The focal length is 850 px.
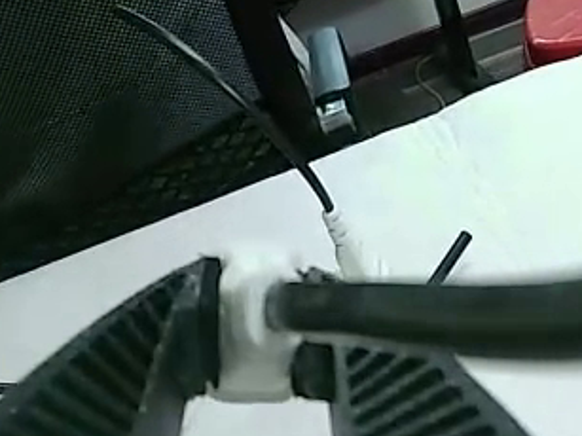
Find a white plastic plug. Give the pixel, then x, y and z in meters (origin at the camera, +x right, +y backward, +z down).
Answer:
[251, 363], at (-0.006, -0.126, 0.021)

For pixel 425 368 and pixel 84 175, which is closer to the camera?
pixel 425 368

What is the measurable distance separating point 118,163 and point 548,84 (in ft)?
1.371

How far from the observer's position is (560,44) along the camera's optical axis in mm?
1097

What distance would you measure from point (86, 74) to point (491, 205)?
402 mm

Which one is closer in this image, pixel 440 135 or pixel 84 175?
pixel 440 135

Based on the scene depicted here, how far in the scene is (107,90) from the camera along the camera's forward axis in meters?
0.695

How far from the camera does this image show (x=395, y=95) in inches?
74.37

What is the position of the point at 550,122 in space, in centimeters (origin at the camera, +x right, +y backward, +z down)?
(12.9, -42.3, -4.8)

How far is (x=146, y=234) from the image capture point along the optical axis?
483mm

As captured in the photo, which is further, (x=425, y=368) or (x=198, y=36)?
(x=198, y=36)

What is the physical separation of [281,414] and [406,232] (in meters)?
0.108

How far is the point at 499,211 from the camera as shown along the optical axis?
0.383 metres

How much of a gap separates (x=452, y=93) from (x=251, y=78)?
1157 millimetres

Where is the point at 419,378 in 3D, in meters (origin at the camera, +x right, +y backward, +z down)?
(0.015, -0.104, 0.019)

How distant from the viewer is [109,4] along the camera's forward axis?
0.633 m

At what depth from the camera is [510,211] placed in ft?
1.246

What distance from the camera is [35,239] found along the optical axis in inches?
31.04
